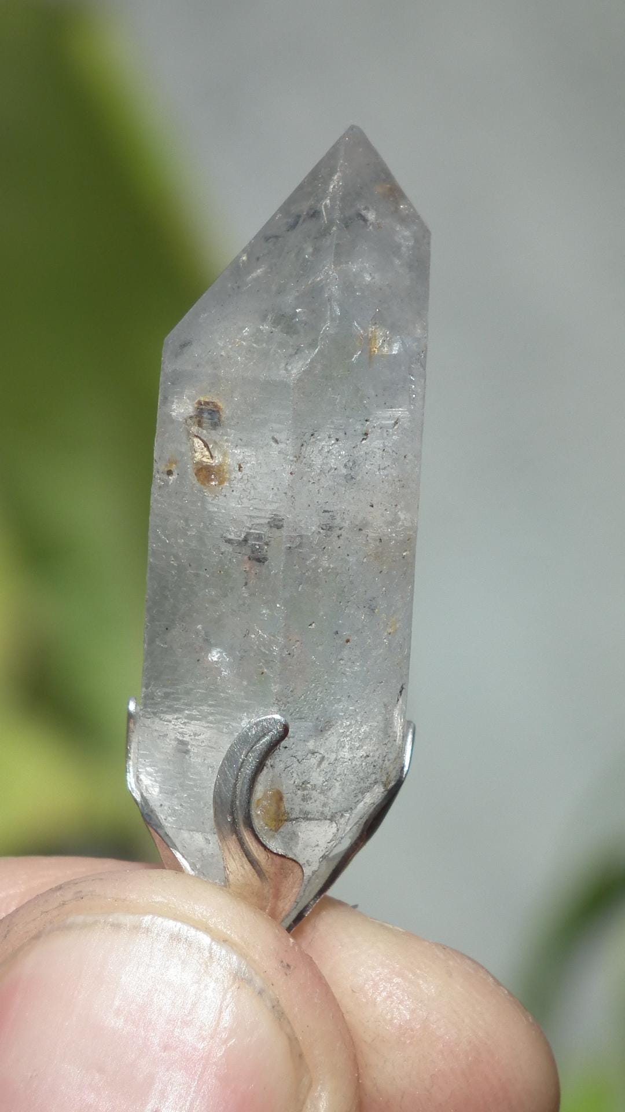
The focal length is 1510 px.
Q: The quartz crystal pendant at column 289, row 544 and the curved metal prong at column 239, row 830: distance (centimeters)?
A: Approximately 1.4 cm
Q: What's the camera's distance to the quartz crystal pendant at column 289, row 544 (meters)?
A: Approximately 0.074 m
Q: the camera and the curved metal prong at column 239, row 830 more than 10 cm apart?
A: No
